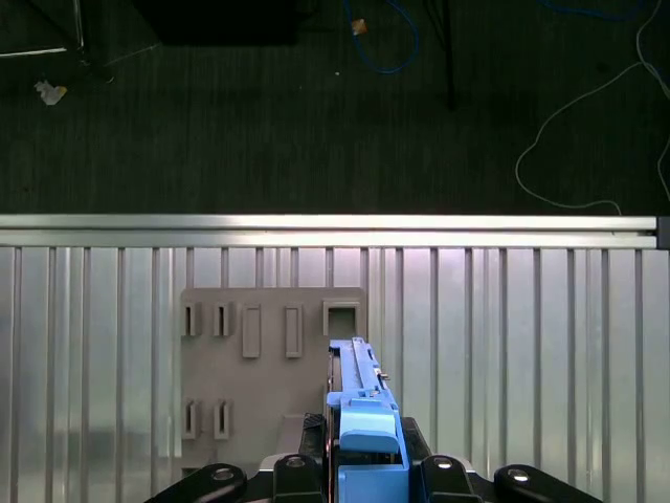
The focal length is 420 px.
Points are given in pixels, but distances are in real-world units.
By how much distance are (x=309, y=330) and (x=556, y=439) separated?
1.022 ft

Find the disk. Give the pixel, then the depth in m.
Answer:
(358, 402), 0.130 m

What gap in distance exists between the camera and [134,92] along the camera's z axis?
130.5 centimetres

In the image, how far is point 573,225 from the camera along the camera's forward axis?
474 mm

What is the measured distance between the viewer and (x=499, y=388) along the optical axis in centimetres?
47.2

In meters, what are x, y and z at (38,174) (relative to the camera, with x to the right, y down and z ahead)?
(-0.943, -0.262, 1.299)

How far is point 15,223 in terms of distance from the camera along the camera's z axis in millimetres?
468

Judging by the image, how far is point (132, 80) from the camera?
4.281ft

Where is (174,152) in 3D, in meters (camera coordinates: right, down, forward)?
(-0.510, -0.331, 1.304)

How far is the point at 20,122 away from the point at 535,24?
1.672 metres

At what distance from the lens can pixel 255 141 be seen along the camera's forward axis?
130.6 centimetres

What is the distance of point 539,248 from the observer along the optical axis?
476mm

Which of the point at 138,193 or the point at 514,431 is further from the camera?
the point at 138,193

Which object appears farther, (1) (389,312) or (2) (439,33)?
(2) (439,33)

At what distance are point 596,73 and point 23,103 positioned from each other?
1.829 m

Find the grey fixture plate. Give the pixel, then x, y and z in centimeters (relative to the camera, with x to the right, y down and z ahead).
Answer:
(263,347), at (-8.0, 10.0, 46.0)

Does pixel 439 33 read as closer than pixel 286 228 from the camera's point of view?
No

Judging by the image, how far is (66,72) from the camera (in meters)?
1.301

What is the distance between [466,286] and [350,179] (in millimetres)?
882
